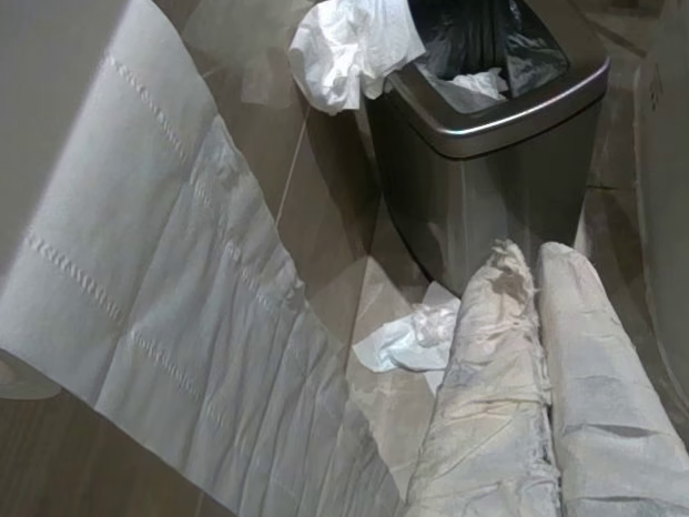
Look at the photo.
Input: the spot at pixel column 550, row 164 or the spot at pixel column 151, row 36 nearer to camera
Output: The spot at pixel column 151, row 36.
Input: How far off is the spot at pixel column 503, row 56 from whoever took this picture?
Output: 72.4 centimeters.
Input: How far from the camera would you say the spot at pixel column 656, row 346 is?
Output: 75.0 centimeters.
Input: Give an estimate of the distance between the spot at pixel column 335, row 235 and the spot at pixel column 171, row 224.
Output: 52.2 centimeters.
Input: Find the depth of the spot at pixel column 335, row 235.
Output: 74.4 centimeters.
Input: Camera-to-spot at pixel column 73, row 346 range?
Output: 18.1 centimeters.
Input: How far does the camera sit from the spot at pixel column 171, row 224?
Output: 22.4 centimeters.
